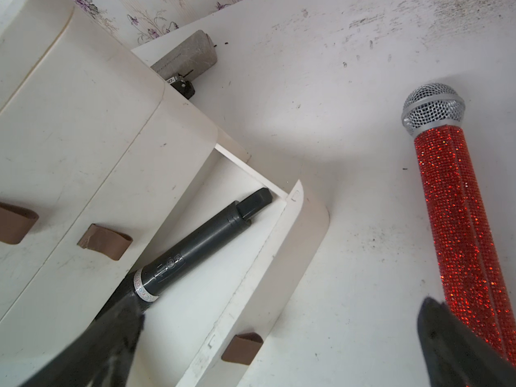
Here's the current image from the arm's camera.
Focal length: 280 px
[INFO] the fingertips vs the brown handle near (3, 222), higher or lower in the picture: lower
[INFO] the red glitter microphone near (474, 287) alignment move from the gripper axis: right 0.135m; down 0.069m
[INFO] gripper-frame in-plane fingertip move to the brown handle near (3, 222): left 0.186m; down 0.033m
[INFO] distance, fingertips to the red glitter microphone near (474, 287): 0.167m
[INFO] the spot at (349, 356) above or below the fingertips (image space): below
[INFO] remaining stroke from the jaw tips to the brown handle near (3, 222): 0.085m
